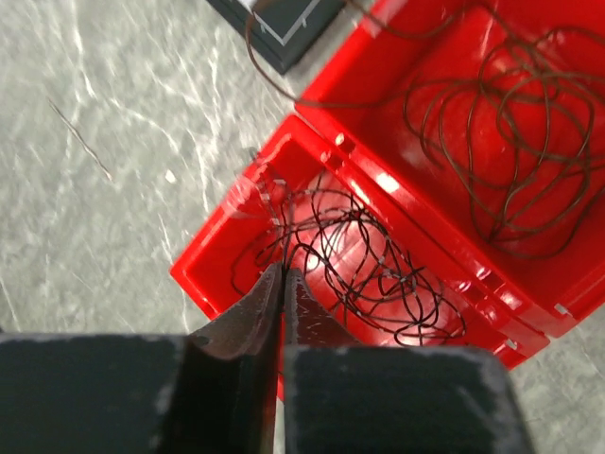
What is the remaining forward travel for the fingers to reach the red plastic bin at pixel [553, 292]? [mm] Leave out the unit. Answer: 15
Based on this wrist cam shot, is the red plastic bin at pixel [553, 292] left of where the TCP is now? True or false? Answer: False
